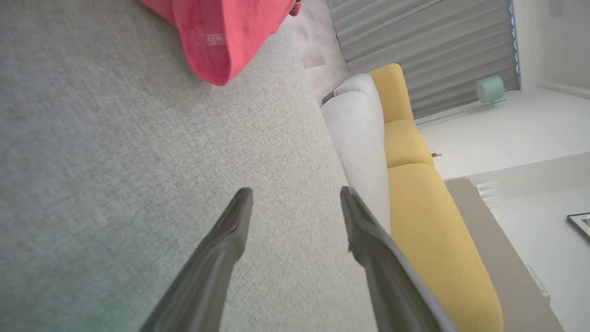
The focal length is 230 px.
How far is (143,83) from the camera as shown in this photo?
0.110 m

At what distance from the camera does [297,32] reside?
1593mm

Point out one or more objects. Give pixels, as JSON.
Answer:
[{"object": "garment", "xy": [221, 32]}]

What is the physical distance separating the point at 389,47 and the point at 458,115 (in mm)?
1331

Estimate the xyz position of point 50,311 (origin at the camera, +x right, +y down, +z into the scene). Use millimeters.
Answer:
(-83, 46, 70)

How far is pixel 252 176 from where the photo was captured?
0.168m

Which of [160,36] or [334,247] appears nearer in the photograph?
[160,36]

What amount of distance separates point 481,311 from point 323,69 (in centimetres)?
197.8

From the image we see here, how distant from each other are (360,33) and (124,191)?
149.15 inches

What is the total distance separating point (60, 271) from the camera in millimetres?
74

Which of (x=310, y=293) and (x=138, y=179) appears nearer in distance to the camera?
(x=138, y=179)

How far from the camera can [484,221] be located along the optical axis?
4.362 ft

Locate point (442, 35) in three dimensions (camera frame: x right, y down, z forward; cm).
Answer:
(195.9, -188.5, 290.6)

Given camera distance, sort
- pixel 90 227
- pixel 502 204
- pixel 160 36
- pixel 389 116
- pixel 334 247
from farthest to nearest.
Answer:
1. pixel 389 116
2. pixel 502 204
3. pixel 334 247
4. pixel 160 36
5. pixel 90 227

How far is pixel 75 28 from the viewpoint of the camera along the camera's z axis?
8.8cm

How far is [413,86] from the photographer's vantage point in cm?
328.2

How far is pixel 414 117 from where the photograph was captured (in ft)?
11.380

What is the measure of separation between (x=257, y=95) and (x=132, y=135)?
0.379 feet
